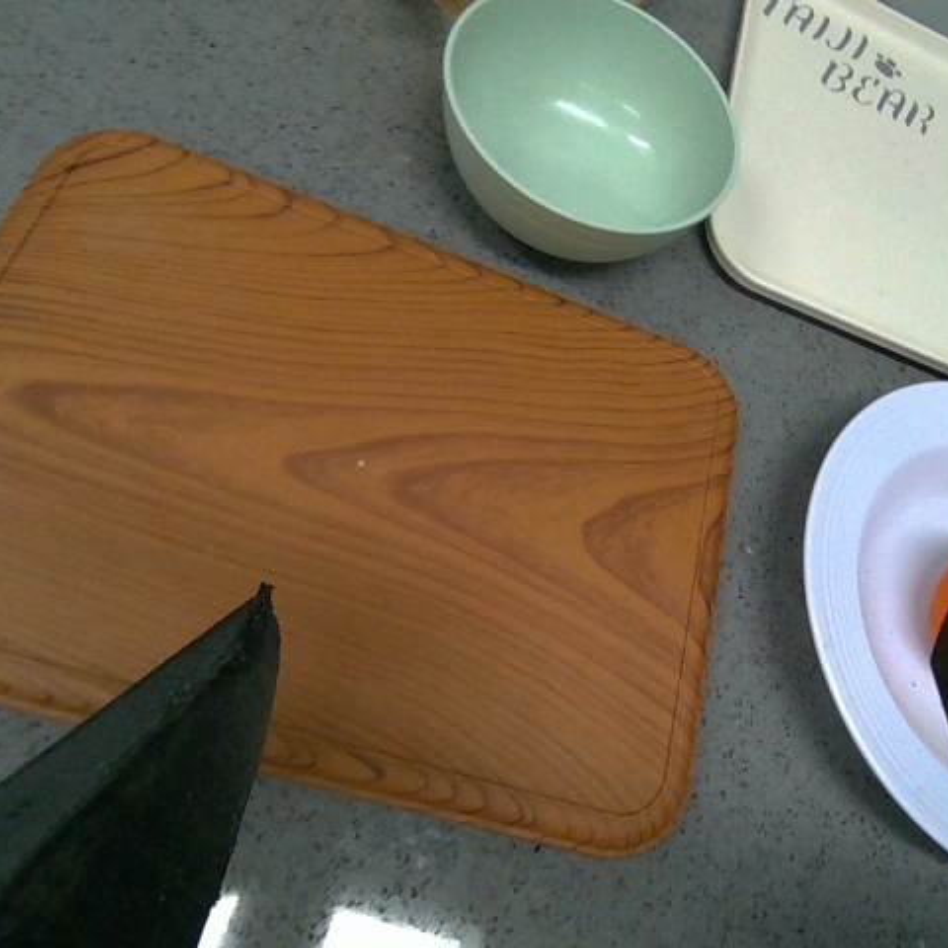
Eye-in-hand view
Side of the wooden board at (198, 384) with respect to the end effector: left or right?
left

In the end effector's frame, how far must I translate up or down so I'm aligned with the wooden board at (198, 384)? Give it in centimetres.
down by 4.3 cm

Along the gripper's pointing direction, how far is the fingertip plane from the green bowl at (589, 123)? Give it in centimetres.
34.8 cm

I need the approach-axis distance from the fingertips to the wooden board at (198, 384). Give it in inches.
7.3 in

